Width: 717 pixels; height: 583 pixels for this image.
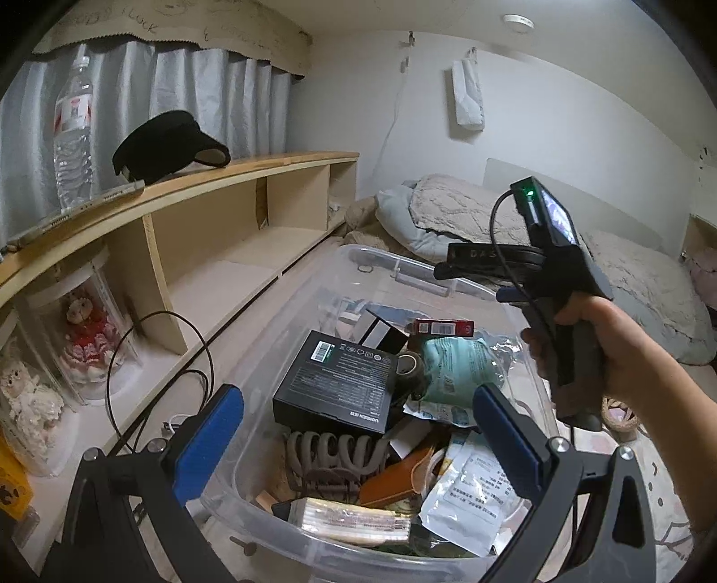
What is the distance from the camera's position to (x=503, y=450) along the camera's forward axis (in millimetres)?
80

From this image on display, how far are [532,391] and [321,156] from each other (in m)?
0.84

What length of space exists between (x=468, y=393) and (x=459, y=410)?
1.45 inches

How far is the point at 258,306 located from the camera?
2.006ft

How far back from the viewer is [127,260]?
31.8cm

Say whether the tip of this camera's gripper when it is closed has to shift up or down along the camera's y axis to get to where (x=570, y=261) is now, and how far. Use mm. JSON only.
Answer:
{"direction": "up", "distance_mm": 67}

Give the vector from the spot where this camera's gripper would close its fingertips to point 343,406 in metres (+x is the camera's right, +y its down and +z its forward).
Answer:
(-0.010, 0.050, 0.094)

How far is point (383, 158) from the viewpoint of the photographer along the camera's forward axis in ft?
3.54

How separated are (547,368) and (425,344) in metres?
0.19

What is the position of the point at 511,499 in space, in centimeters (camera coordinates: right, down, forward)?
(12.0, 14.8, 14.8)

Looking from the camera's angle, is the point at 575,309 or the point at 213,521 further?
the point at 213,521

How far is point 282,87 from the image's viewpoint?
0.85 meters

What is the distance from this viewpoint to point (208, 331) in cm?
47.3

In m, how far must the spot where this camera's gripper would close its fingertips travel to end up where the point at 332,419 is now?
0.10

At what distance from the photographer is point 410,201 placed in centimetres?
82.2

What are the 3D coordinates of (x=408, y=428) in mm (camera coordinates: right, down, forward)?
(49, 110, 233)

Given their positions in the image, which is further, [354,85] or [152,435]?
[354,85]

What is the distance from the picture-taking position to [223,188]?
718 mm

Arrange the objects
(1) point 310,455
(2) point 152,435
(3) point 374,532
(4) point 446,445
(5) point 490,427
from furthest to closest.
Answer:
1. (2) point 152,435
2. (4) point 446,445
3. (1) point 310,455
4. (3) point 374,532
5. (5) point 490,427

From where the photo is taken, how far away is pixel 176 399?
14.41 inches

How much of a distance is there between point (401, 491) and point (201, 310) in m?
0.53

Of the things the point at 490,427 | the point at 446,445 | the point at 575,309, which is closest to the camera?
the point at 490,427

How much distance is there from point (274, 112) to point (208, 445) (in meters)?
1.21

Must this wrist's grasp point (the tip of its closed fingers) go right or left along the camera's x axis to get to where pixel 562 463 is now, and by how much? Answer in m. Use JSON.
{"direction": "right", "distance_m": 0.061}

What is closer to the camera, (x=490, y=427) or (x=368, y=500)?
(x=490, y=427)

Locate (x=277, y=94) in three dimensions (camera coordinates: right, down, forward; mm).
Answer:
(-323, -873, 847)

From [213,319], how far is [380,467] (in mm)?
452
